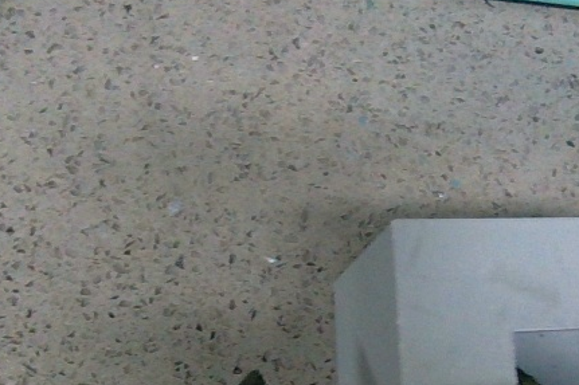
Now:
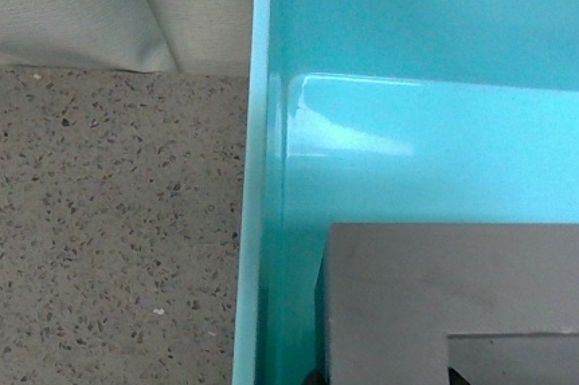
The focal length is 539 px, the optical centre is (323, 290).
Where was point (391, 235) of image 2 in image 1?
moved
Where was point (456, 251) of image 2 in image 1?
moved
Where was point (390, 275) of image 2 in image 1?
moved
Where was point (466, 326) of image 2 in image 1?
moved
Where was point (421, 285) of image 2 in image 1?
moved
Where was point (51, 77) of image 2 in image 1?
out of view
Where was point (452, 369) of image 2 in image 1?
on the gripper
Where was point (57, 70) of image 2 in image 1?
out of view
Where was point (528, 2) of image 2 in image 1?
out of view
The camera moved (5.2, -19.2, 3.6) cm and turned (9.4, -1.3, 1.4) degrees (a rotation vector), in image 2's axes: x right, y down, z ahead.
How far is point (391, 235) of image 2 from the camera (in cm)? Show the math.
In image 1: it moved, so can't triangulate
Depth ≈ 9.1 cm
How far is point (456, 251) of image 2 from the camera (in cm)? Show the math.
In image 1: it moved, so can't triangulate
Depth ≈ 9.2 cm
